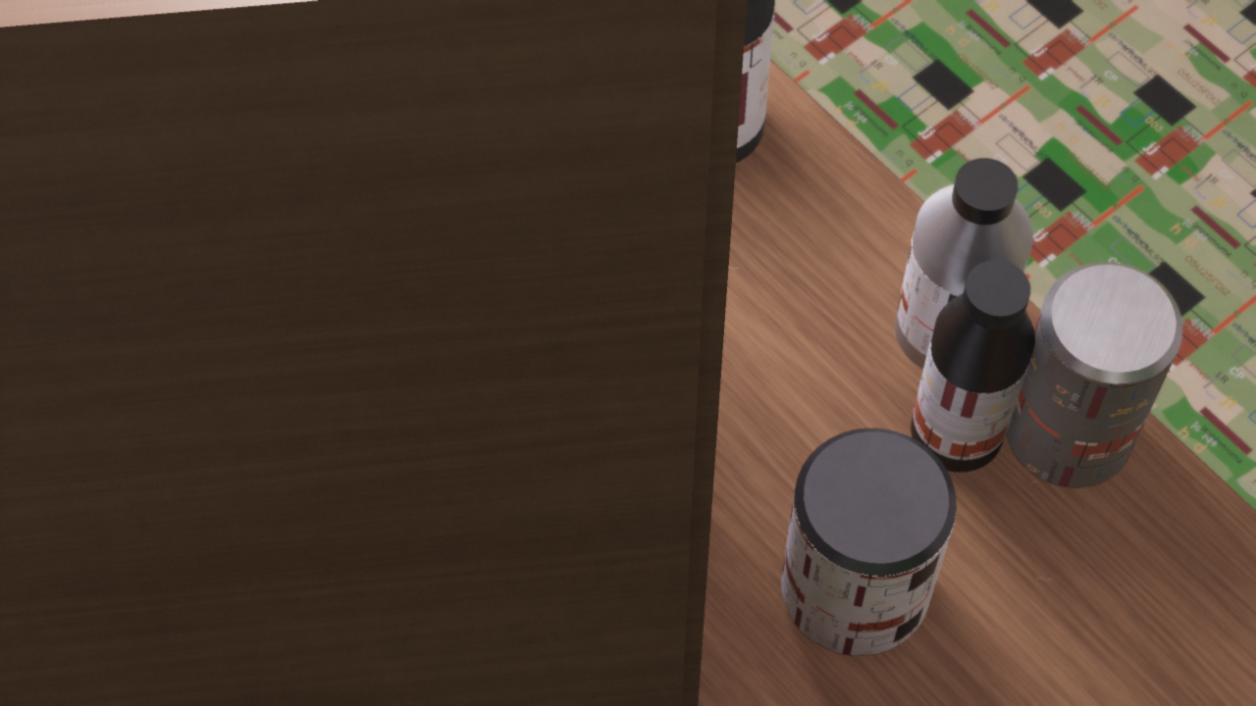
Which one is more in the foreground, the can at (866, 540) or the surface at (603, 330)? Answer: the surface at (603, 330)
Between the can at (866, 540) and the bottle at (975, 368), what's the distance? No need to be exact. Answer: 106 millimeters
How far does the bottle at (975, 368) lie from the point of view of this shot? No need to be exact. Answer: 1010 millimeters
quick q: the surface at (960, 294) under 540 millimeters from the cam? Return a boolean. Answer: false
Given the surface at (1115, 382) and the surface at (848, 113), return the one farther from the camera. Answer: the surface at (848, 113)
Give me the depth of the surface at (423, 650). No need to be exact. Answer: 804 millimeters
